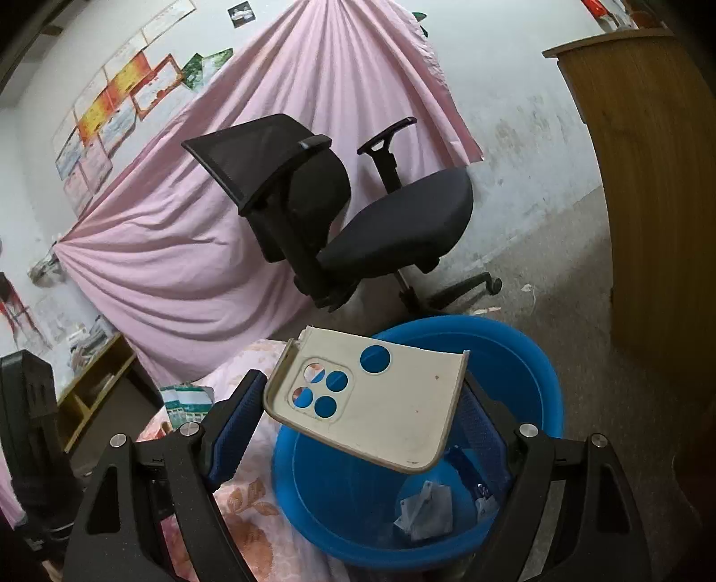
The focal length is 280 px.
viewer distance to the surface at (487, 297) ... 96.9 centimetres
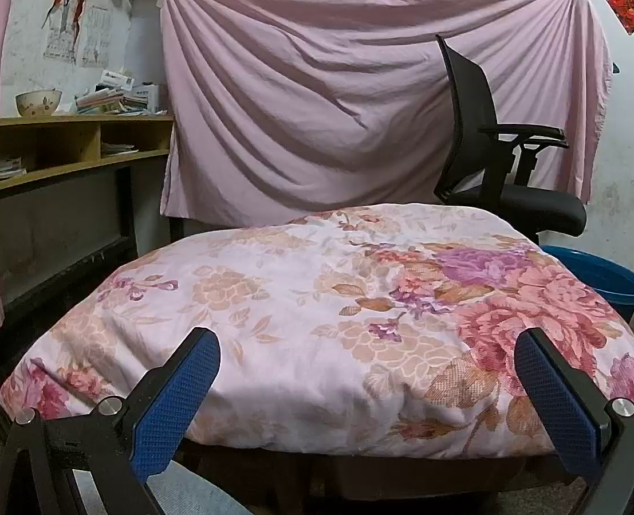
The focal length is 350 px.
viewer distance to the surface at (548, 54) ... 106.7 centimetres
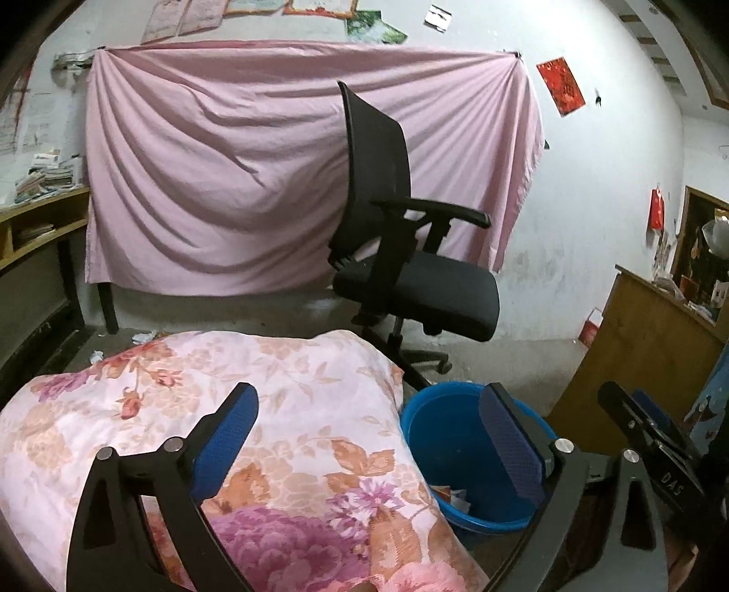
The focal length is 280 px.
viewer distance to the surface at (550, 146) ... 102.2 centimetres
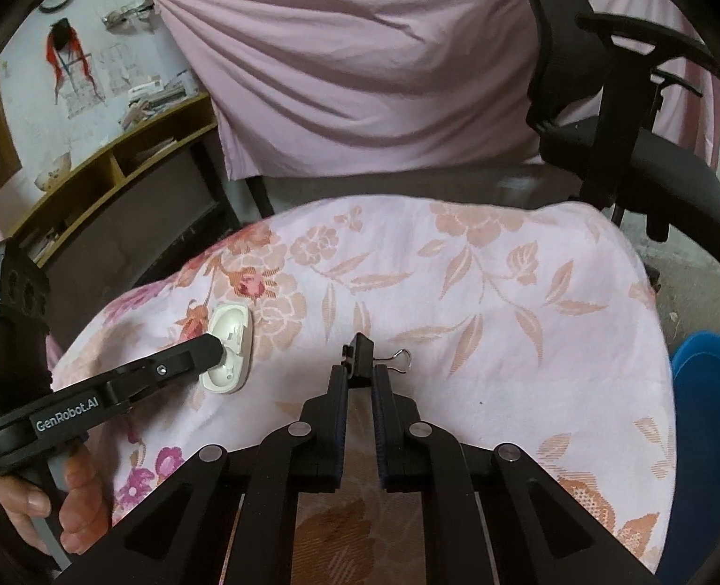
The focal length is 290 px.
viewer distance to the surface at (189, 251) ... 118.4 centimetres
